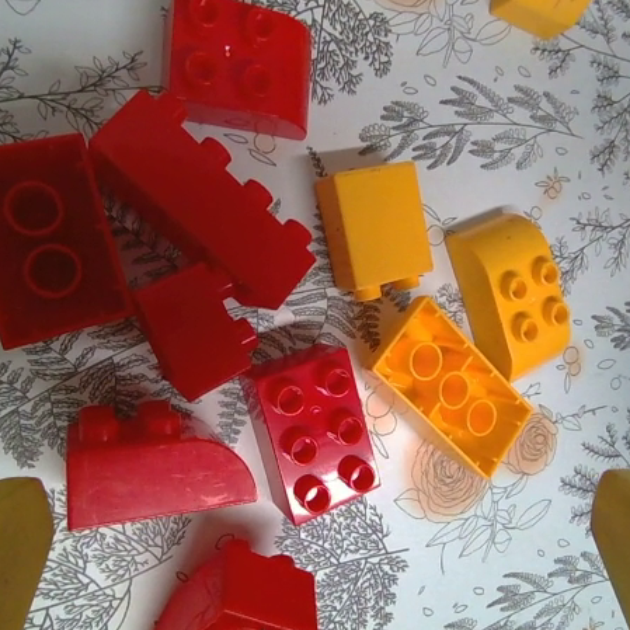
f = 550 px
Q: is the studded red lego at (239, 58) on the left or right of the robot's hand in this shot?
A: left
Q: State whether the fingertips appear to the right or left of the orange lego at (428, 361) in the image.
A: left
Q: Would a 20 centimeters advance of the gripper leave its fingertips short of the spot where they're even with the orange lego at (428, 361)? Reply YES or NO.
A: NO
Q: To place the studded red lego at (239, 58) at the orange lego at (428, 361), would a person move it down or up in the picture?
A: down
